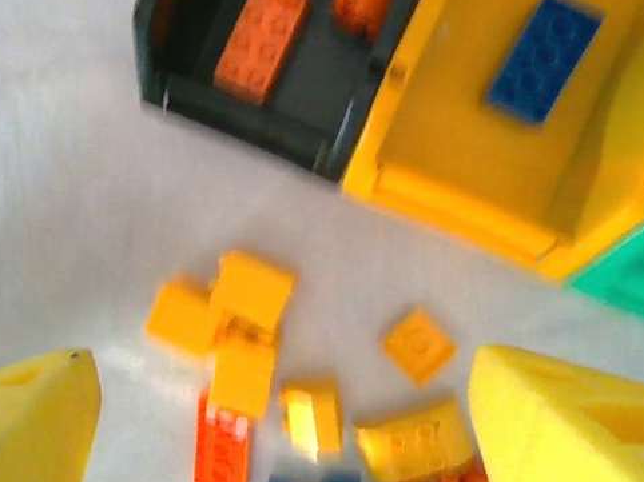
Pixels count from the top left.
Query: Listing them right to left as the camera sees them, which should I name first, the blue brick at <556, 38> or the orange brick at <271, 18>?
Result: the blue brick
Query: To set a block down between the blue brick at <556, 38> and the yellow brick at <250, 291> in the image, which side of the yellow brick at <250, 291> should it go on, right or left?
Result: right
